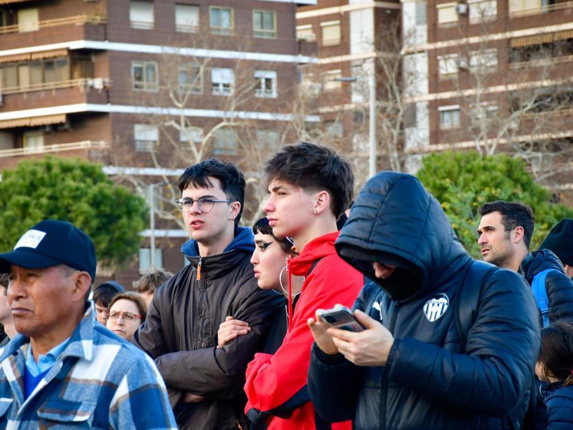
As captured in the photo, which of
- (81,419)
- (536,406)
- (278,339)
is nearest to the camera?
(81,419)

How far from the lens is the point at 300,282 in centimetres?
575

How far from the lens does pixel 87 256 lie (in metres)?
4.36

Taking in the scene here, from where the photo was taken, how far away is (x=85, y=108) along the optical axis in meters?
57.4

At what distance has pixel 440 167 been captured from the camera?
3403 cm

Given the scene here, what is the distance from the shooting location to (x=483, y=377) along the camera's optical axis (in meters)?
4.19

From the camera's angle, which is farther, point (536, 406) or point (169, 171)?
point (169, 171)

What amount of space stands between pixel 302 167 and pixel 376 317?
1.10 m

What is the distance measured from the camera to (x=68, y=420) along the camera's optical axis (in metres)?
4.02

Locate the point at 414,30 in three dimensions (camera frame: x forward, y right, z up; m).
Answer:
(54.74, 5.63, 8.06)

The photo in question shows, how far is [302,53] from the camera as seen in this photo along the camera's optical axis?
6257 centimetres

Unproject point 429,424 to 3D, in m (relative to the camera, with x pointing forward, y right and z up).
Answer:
(4.32, 0.50, -0.73)

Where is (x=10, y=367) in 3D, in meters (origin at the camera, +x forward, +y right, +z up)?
(4.22, -0.94, -0.52)

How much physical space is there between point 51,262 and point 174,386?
203cm

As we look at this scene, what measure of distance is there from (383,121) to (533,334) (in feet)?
157

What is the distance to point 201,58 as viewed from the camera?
5729cm

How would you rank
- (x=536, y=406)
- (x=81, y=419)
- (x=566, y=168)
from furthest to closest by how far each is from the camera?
(x=566, y=168) → (x=536, y=406) → (x=81, y=419)

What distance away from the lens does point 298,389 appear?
5.26 metres

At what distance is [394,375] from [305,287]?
115 cm

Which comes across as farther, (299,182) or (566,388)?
(566,388)

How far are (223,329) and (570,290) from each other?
9.31 ft

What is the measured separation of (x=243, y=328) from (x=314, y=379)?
4.83 ft

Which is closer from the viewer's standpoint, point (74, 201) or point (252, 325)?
point (252, 325)
